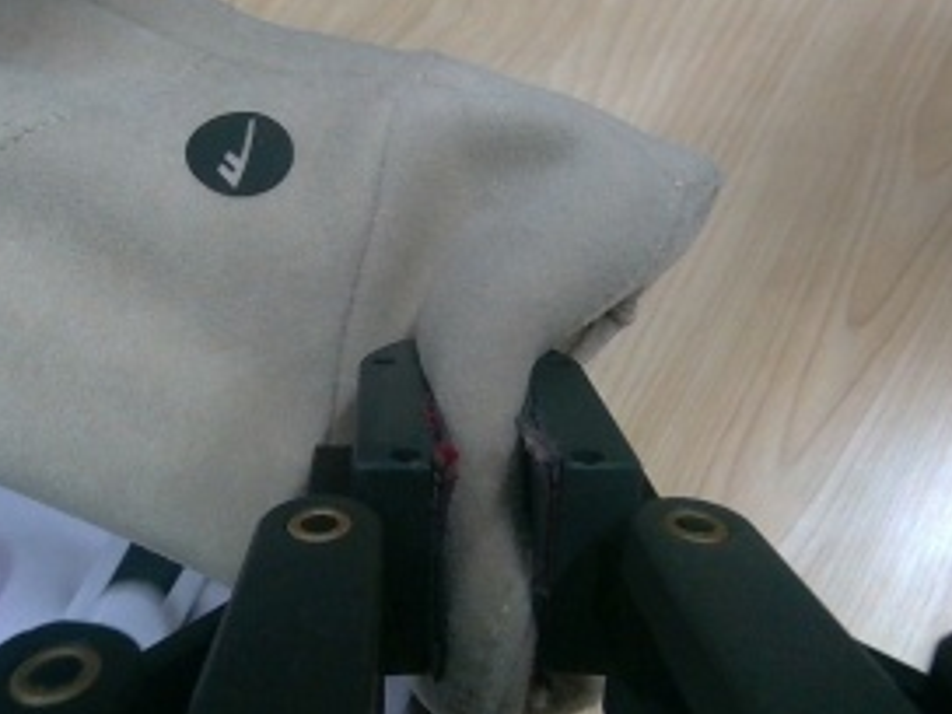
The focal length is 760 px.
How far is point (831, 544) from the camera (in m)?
0.206
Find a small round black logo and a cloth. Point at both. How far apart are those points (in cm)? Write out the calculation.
Small round black logo: pixel (239, 145), depth ≈ 13.3 cm
Cloth: pixel (61, 208), depth ≈ 12.3 cm
Difference in the image plane ≈ 3.0 cm
Depth difference = 13.3 - 12.3 = 1.0 cm
Total distance = √(difference in the image plane² + depth difference²) = √(3.0² + 1.0²) = 3.2 cm
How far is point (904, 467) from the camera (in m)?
0.209
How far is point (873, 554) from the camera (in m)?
0.203
